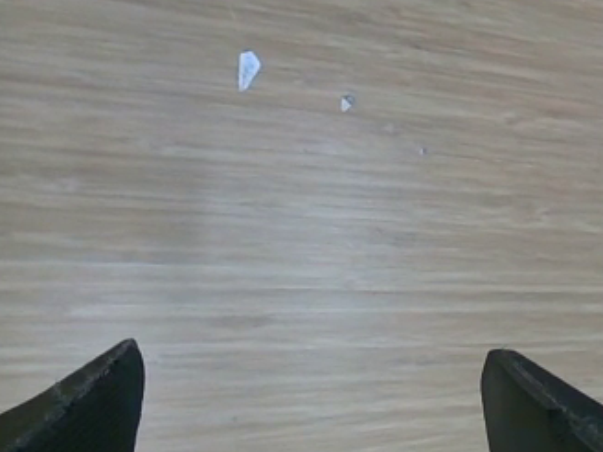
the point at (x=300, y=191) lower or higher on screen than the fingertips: higher
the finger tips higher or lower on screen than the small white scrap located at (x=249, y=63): lower
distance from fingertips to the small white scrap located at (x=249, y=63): 18.6 cm
